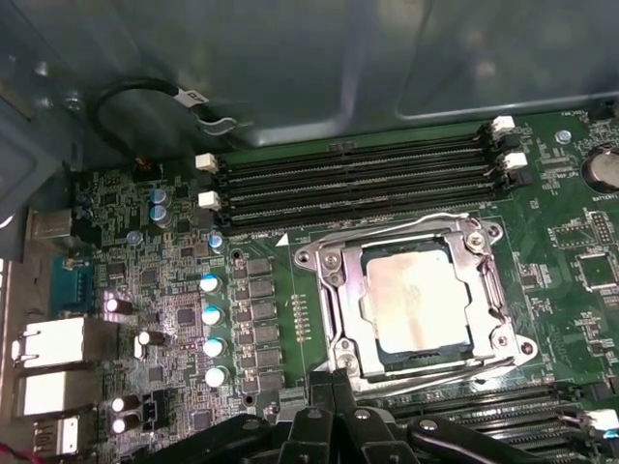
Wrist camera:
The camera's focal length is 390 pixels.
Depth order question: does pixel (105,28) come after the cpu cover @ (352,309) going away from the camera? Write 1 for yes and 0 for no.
0
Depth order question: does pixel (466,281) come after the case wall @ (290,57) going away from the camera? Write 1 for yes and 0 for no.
1
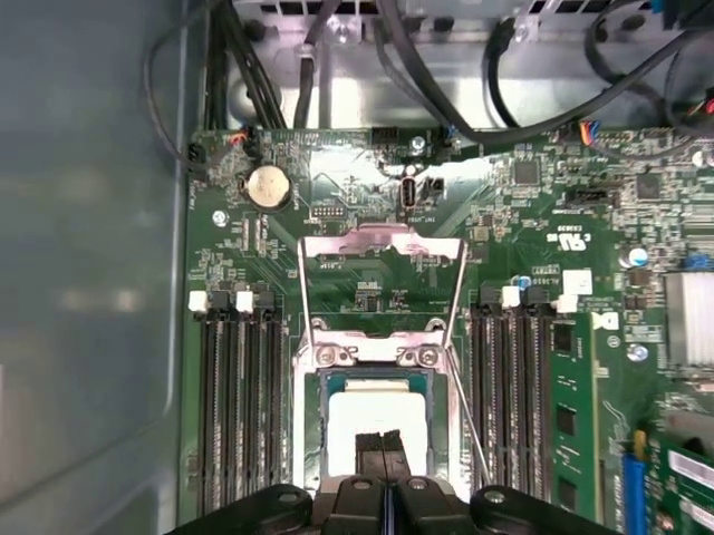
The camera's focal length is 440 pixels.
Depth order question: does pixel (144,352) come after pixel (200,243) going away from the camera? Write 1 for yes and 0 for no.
0
